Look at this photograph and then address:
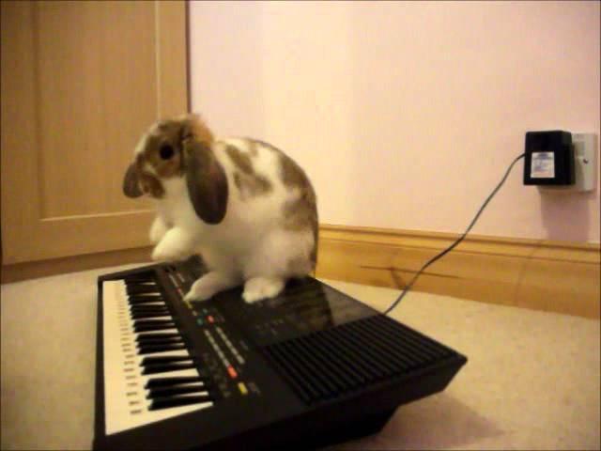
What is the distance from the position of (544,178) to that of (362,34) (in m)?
0.50

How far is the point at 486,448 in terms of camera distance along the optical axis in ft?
1.47

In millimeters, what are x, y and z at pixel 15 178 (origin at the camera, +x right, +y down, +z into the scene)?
(-398, -65, 634)

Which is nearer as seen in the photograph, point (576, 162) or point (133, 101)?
point (133, 101)

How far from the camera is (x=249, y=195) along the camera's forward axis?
49cm

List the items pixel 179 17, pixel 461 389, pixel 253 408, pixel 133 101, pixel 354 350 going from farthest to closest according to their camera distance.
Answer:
pixel 179 17, pixel 133 101, pixel 461 389, pixel 354 350, pixel 253 408

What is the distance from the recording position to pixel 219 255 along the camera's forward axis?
512mm

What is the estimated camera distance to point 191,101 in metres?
0.78

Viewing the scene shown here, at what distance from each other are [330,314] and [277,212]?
13cm

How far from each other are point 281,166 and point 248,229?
10 cm

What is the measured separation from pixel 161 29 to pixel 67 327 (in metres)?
0.48

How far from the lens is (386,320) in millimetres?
473

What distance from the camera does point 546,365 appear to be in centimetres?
58

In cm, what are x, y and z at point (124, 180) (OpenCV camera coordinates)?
(-18, -4, 45)

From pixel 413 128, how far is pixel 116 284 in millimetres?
677

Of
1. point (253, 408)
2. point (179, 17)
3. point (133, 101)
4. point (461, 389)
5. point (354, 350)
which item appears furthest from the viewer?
point (179, 17)

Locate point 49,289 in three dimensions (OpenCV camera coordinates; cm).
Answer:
(-28, 7, 51)

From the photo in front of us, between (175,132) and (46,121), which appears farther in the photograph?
(46,121)

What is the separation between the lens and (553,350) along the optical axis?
620 mm

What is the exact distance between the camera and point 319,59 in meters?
1.04

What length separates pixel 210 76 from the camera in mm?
883

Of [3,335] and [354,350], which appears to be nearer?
[354,350]

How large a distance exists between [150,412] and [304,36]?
91cm
